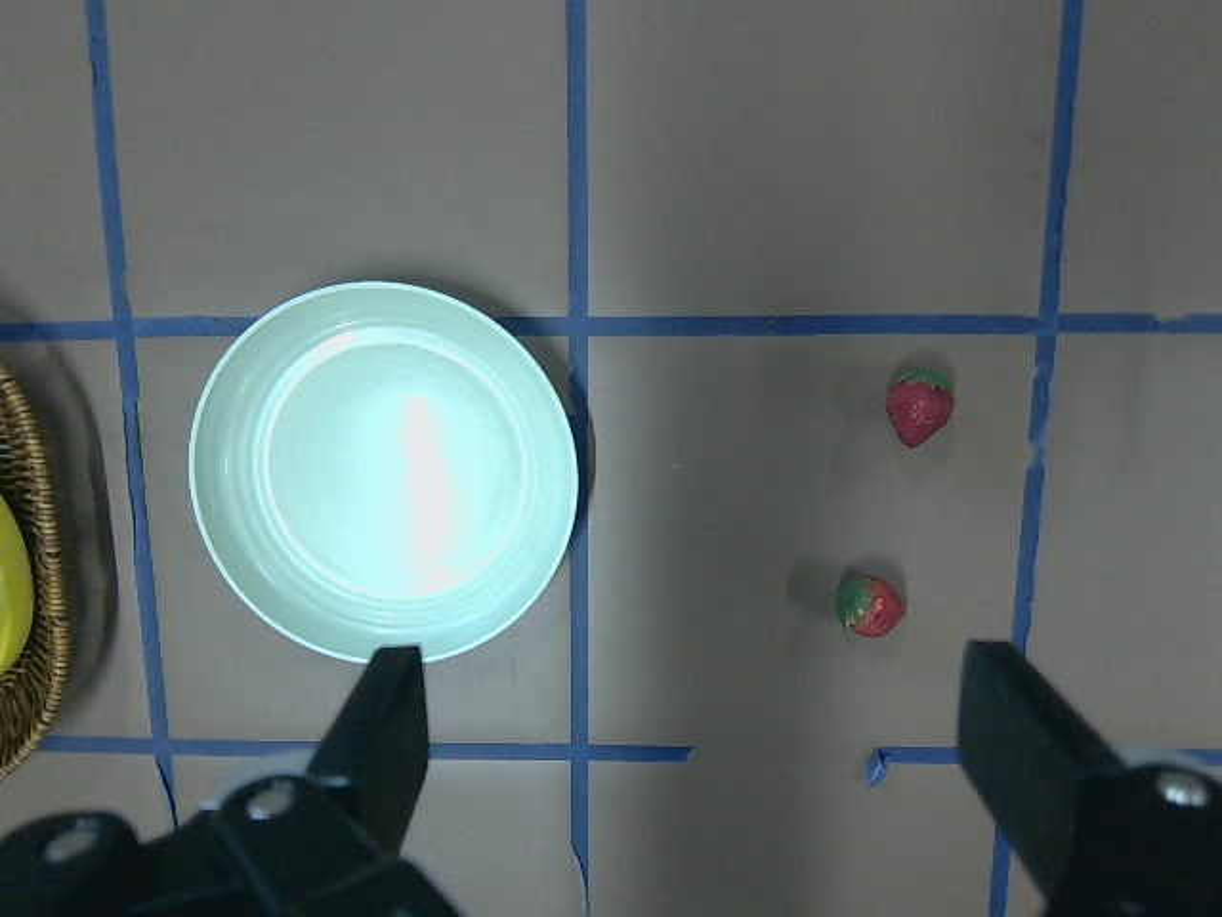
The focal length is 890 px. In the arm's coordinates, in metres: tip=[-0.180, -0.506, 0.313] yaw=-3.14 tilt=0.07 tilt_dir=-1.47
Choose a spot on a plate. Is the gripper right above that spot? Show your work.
Plate: at (384, 463)
Spot straight below the gripper: (666, 445)
Offset right in the image ~ -0.148 m
Offset up in the image ~ -0.008 m
Image right, in the arm's axes = (cos(yaw), sin(yaw)) = (cos(-3.14), sin(-3.14)) = (-1.000, -0.002)
Image up, in the arm's axes = (-sin(yaw), cos(yaw)) = (0.002, -1.000)
Move = offset right * image right + offset up * image up = -0.148 * (-1.000, -0.002) + (-0.008) * (0.002, -1.000) = (0.148, 0.008) m
Goal = tip + move = (-0.180, -0.506) + (0.148, 0.008) = (-0.032, -0.498) m
Length of the move = sqrt(0.148**2 + 0.008**2) = 0.148 m
Lined up (within 0.02 m)? 0.148 >= 0.02, so no
